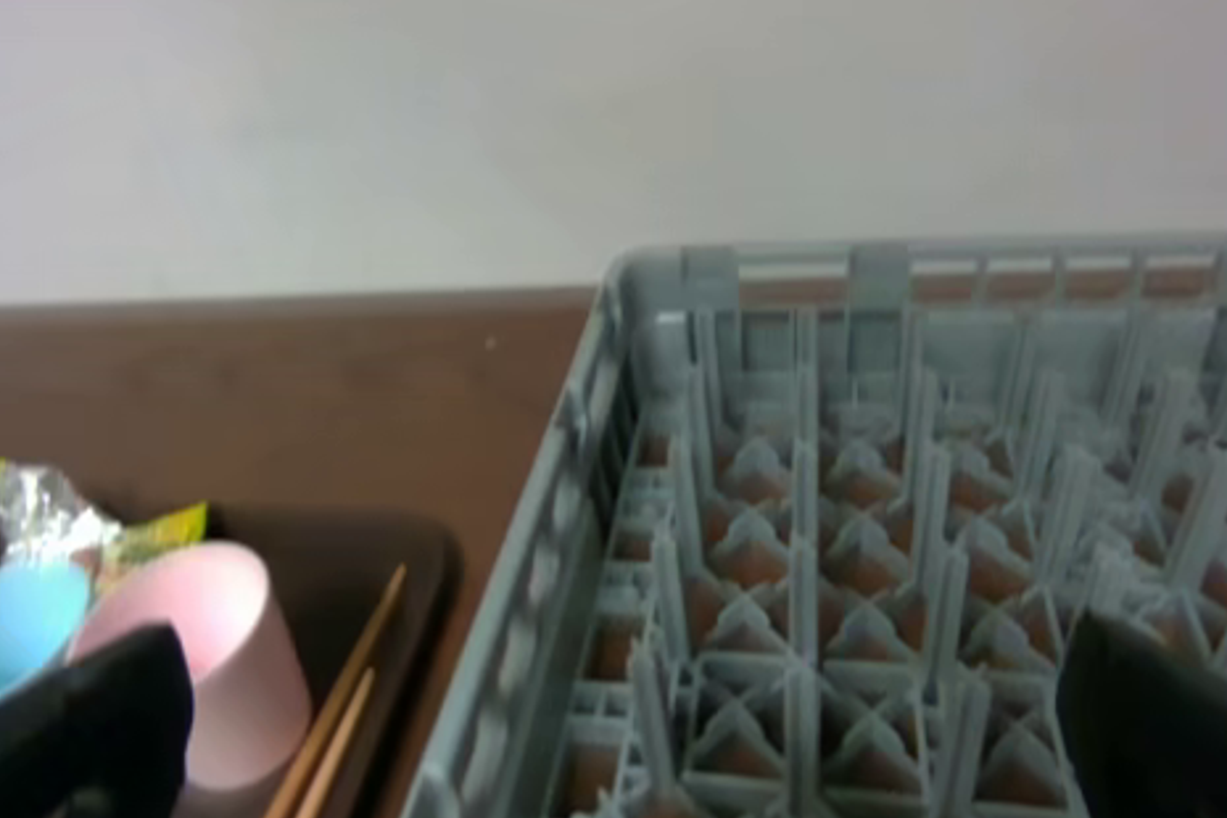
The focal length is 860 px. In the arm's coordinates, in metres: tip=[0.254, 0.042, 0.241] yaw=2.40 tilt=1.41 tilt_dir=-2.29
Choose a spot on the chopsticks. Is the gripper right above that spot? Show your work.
Chopsticks: at (331, 700)
Going straight down, the gripper lands: below the picture
Error right in the picture: about -0.171 m
Error up in the picture: about 0.178 m
Picture right, in the arm's axes = (cos(yaw), sin(yaw)) = (cos(2.40), sin(2.40)) = (-0.737, 0.675)
Picture up, in the arm's axes = (-sin(yaw), cos(yaw)) = (-0.675, -0.737)
Move = error right * picture right + error up * picture up = -0.171 * (-0.737, 0.675) + 0.178 * (-0.675, -0.737) = (0.006, -0.247) m
Target = tip + move = (0.254, 0.042) + (0.006, -0.247) = (0.260, -0.205) m
Length of the move = sqrt(0.006^2 + (-0.247)^2) = 0.247 m
Lined up (within 0.02 m)? 0.247 >= 0.02, so no
